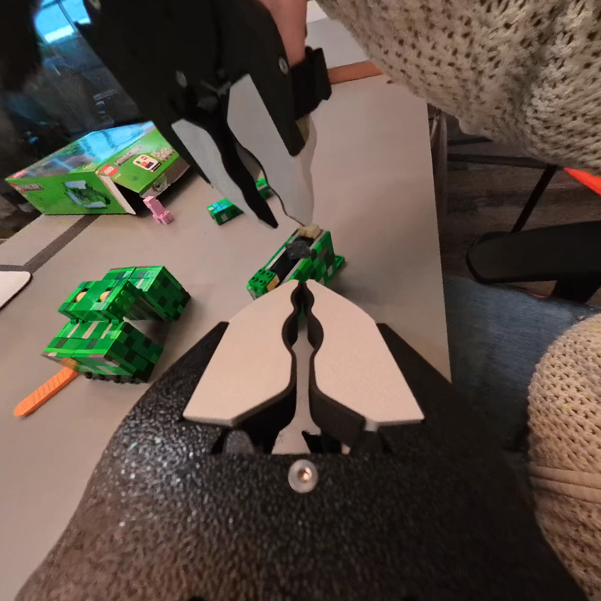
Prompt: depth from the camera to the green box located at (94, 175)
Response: It's 39.6 centimeters away.

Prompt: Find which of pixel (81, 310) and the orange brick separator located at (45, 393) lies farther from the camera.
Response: My answer is the orange brick separator located at (45, 393).

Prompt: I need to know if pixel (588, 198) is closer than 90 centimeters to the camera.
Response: no

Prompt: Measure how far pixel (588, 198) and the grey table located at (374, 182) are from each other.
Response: ~159.7 centimeters

